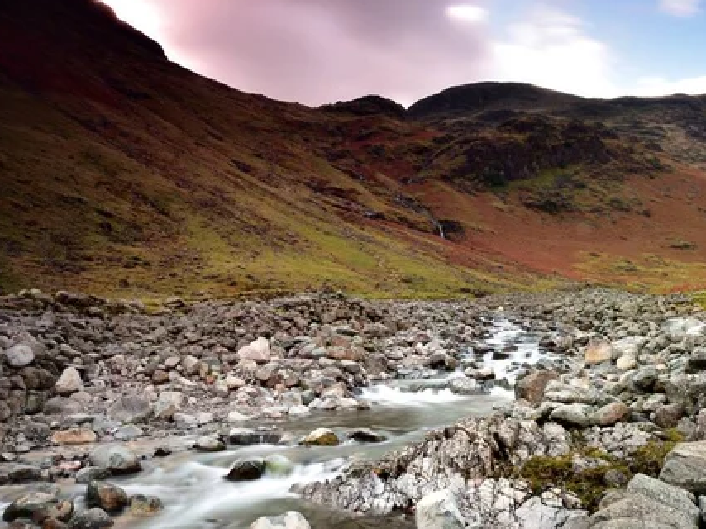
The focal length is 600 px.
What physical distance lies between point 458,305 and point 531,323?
57.1 ft

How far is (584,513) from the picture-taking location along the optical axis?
11673 millimetres

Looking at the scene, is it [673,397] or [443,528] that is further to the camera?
[673,397]

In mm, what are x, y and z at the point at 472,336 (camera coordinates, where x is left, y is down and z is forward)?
(-9457, 5691, 46759)

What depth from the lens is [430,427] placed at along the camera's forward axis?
22056 millimetres

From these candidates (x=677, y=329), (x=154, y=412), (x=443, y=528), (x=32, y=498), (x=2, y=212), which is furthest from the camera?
(x=2, y=212)

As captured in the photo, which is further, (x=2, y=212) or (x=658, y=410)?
(x=2, y=212)

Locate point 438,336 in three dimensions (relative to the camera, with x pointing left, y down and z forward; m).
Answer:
(-6.55, 5.43, 44.88)

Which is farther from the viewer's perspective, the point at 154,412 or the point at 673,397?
the point at 154,412

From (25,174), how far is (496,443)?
8407 centimetres

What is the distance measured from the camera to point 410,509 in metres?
13.3

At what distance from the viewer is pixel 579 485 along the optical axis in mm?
12474

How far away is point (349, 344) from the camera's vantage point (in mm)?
34476

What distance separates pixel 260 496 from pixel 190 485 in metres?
2.26

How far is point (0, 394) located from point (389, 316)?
3098cm

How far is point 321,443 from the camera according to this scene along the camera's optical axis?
64.0ft

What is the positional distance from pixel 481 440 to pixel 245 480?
22.8ft

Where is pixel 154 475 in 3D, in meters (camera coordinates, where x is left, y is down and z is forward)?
(5.52, 5.92, 17.48)

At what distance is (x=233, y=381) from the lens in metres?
27.0

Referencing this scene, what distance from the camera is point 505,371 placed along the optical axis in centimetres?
3304

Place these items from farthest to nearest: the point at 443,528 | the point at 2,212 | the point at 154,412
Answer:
the point at 2,212 → the point at 154,412 → the point at 443,528

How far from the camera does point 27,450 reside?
19292mm

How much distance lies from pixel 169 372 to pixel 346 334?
42.6 feet
